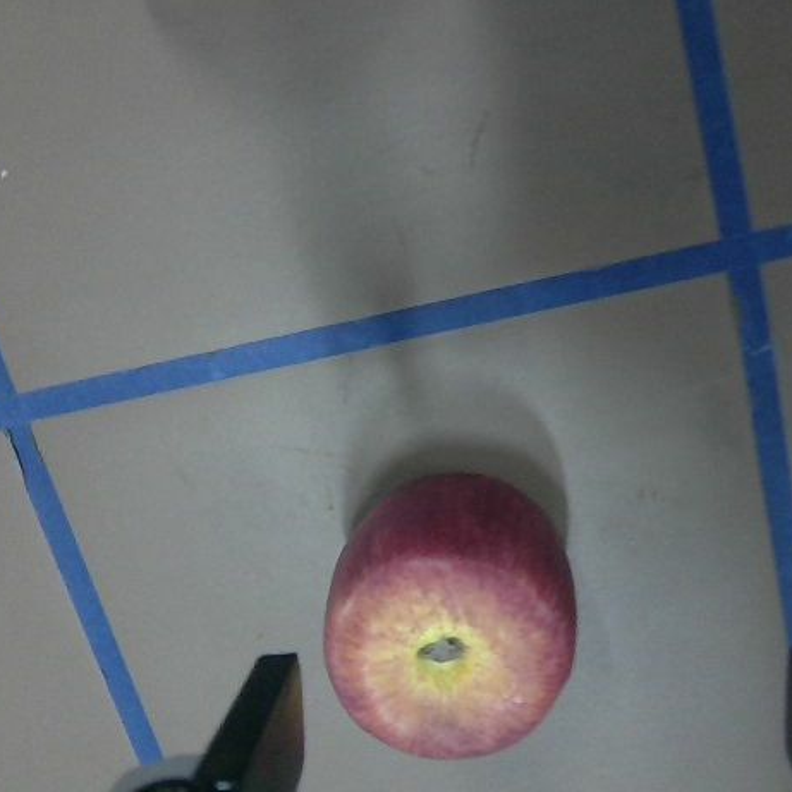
**Question:** How much should the claw move across and up or down to aim at the blue tape grid @ (741, 251)? Round it.
**Answer:** 7 centimetres to the right, 9 centimetres up

**Question:** How far must the end effector move forward until its tips are level with the blue tape grid @ (741, 251)? Round it.
**Answer:** 9 centimetres

